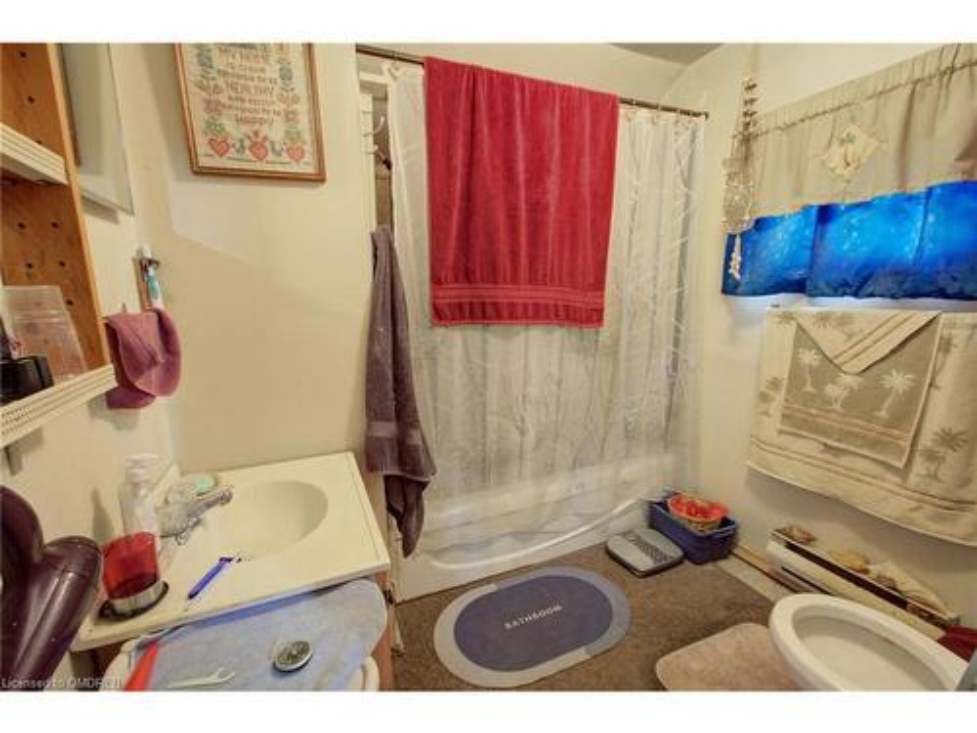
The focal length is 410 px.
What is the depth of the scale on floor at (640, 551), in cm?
197.5
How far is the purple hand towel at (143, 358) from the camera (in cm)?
83.4
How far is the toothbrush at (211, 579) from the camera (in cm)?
74.0
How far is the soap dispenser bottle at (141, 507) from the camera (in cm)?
72.2
